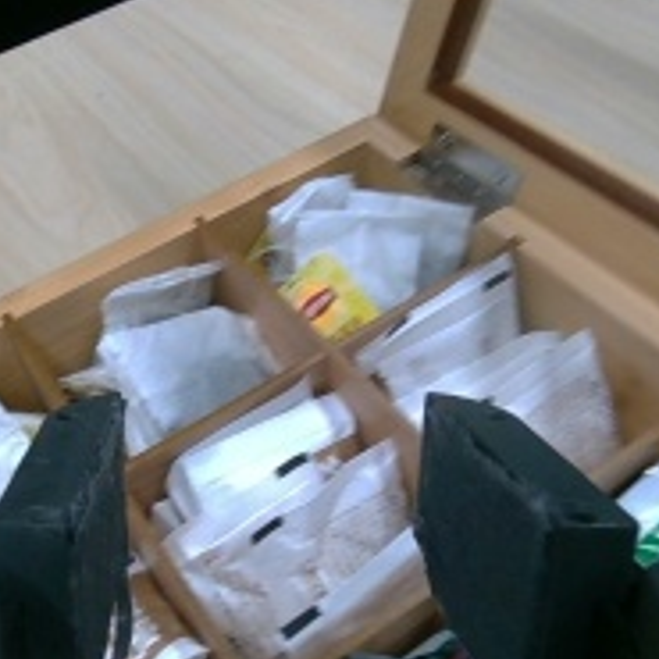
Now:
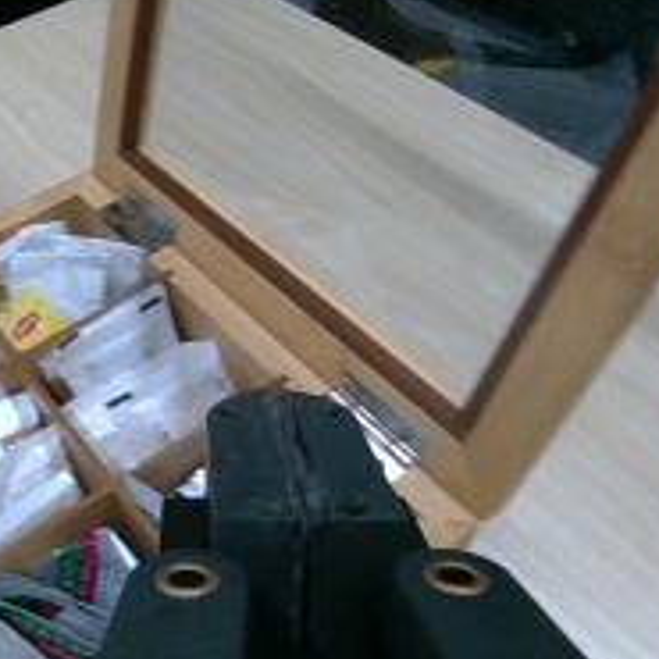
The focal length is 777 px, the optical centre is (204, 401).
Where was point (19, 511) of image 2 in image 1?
[383, 563]
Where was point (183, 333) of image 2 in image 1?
[529, 319]
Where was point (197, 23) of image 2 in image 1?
out of view
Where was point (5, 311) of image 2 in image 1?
[290, 287]
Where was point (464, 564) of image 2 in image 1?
on the gripper
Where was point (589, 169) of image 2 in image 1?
out of view
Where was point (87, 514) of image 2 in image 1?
hidden
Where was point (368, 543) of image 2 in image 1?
on the gripper
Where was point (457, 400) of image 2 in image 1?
out of view
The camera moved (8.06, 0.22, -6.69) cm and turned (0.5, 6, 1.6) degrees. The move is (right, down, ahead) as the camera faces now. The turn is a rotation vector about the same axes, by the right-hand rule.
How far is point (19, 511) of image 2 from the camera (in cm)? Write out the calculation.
In image 1: (383, 563)
Lens distortion: small
With the camera's turn undone = (383, 563) rotated by (-0.5, -6, -1.6) degrees = (304, 563)
Disparity in x = 304 − 19 = 285 px
Pixels from centre = 304 − 204 = 100 px
Depth = (focal length × move right − pixels from centre × move ahead) ÷ disparity = (777 × 8.06 − 100 × (-6.69)) ÷ 285 = (6262.62 − (-669)) ÷ 285 = 6931.62 ÷ 285 = 24.3 cm
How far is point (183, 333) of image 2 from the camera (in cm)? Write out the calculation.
In image 1: (529, 319)
Lens distortion: small
With the camera's turn undone = (529, 319) rotated by (-0.5, -6, -1.6) degrees = (435, 321)
Disparity in x = 435 − 183 = 252 px
Pixels from centre = 435 − 204 = 231 px
Depth = (focal length × move right − pixels from centre × move ahead) ÷ disparity = (777 × 8.06 − 231 × (-6.69)) ÷ 252 = (6262.62 − (-1545.39)) ÷ 252 = 7808.01 ÷ 252 = 31.0 cm
